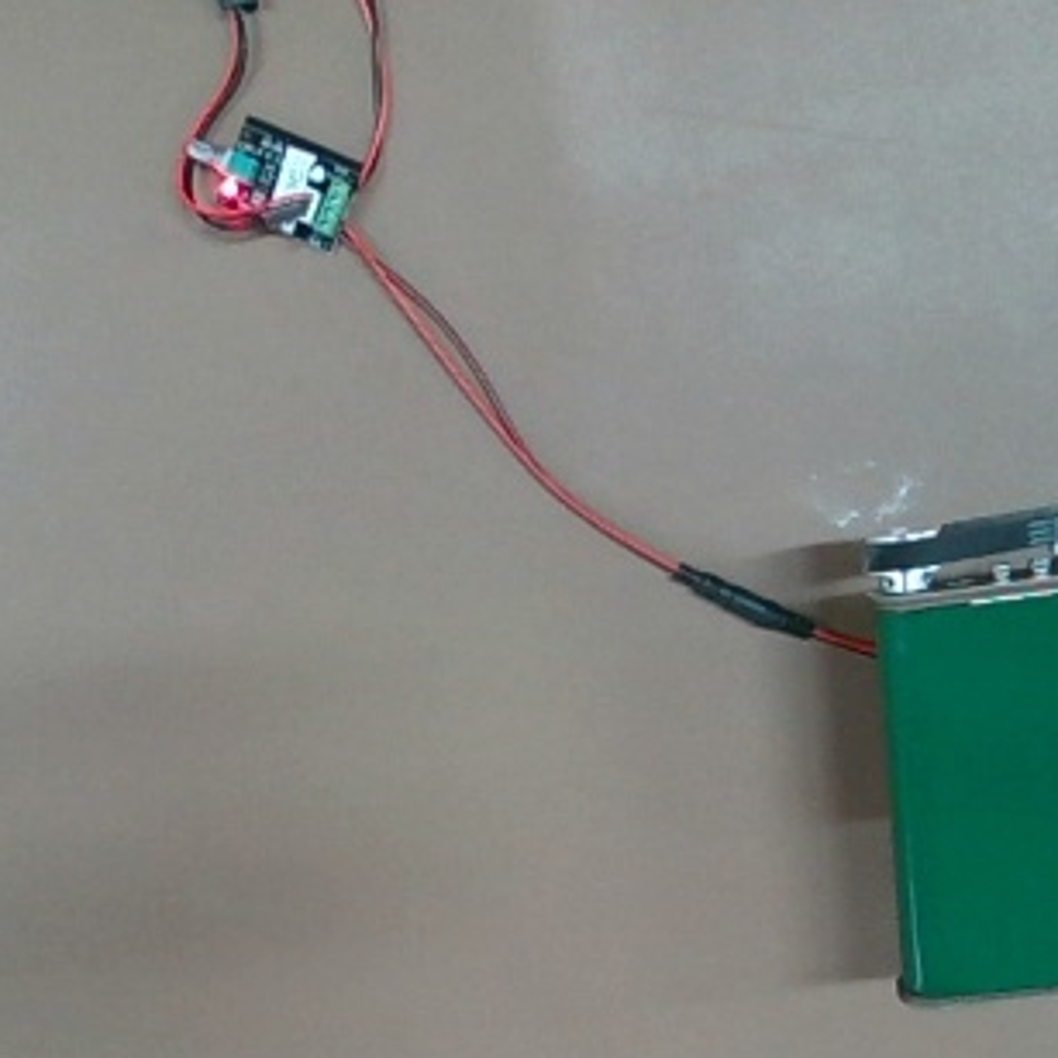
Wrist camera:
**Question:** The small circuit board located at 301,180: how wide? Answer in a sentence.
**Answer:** The real-world width of the small circuit board located at 301,180 is close to 3.2 cm.

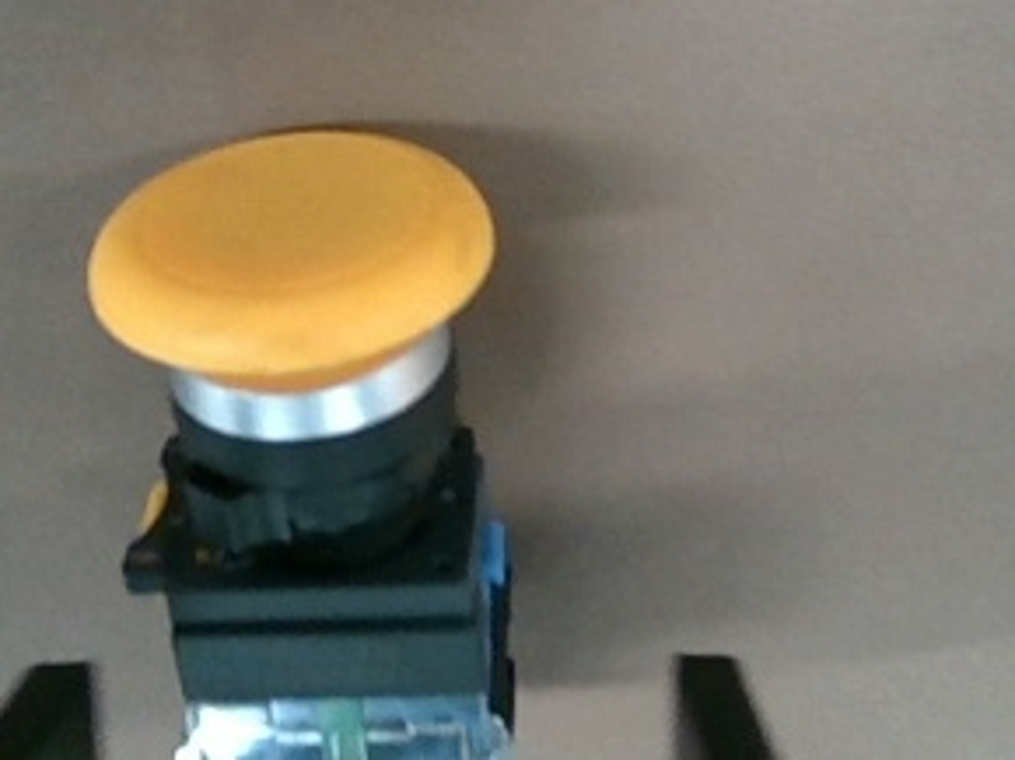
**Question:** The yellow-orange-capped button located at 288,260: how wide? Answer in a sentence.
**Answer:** The real-world width of the yellow-orange-capped button located at 288,260 is close to 3.7 cm.

